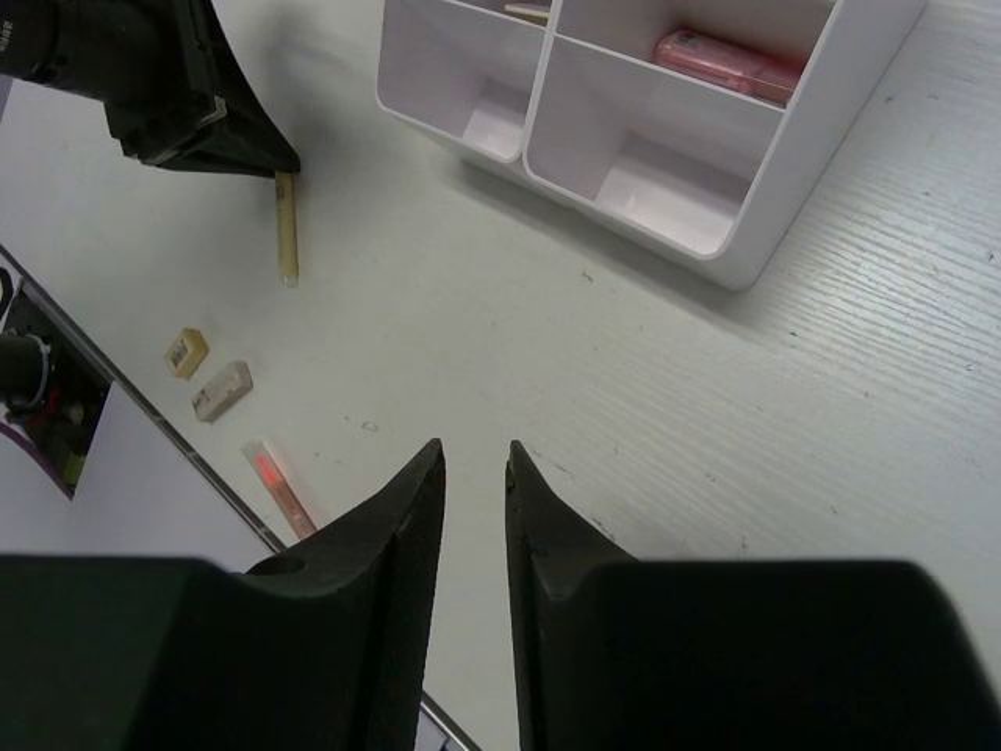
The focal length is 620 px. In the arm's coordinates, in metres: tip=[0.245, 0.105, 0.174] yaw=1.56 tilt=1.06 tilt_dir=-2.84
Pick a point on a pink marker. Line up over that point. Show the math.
Pink marker: pixel (745, 71)
Spot straight below the gripper: (657, 448)
Offset right in the image ~ 0.048 m
Offset up in the image ~ 0.159 m
Image right, in the arm's axes = (cos(yaw), sin(yaw)) = (cos(1.56), sin(1.56)) = (0.011, 1.000)
Image up, in the arm's axes = (-sin(yaw), cos(yaw)) = (-1.000, 0.011)
Move = offset right * image right + offset up * image up = 0.048 * (0.011, 1.000) + 0.159 * (-1.000, 0.011) = (-0.158, 0.050) m
Goal = tip + move = (0.245, 0.105) + (-0.158, 0.050) = (0.087, 0.155) m
Distance to move = sqrt((-0.158)**2 + 0.050**2) = 0.166 m
Lined up to begin with (within 0.02 m)? 0.166 >= 0.02, so no
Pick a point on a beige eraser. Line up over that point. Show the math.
Beige eraser: pixel (190, 348)
Spot straight below the gripper: (657, 448)
Offset right in the image ~ -0.344 m
Offset up in the image ~ 0.070 m
Image right, in the arm's axes = (cos(yaw), sin(yaw)) = (cos(1.56), sin(1.56)) = (0.011, 1.000)
Image up, in the arm's axes = (-sin(yaw), cos(yaw)) = (-1.000, 0.011)
Move = offset right * image right + offset up * image up = -0.344 * (0.011, 1.000) + 0.070 * (-1.000, 0.011) = (-0.074, -0.343) m
Goal = tip + move = (0.245, 0.105) + (-0.074, -0.343) = (0.171, -0.238) m
Distance to move = sqrt((-0.074)**2 + (-0.343)**2) = 0.351 m
Lined up to begin with (within 0.02 m)? 0.351 >= 0.02, so no
